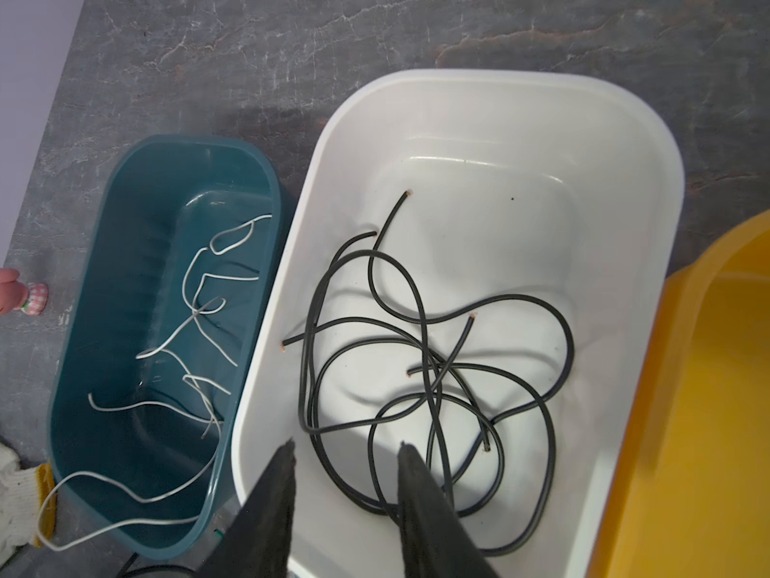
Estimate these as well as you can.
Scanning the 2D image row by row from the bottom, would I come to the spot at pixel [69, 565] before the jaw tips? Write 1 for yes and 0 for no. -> 1.
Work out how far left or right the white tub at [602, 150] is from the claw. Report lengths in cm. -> Approximately 12.4 cm right.
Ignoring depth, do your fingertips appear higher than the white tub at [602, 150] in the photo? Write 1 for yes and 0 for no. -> 0.
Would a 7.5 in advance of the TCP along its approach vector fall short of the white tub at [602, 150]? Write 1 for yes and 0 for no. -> 0
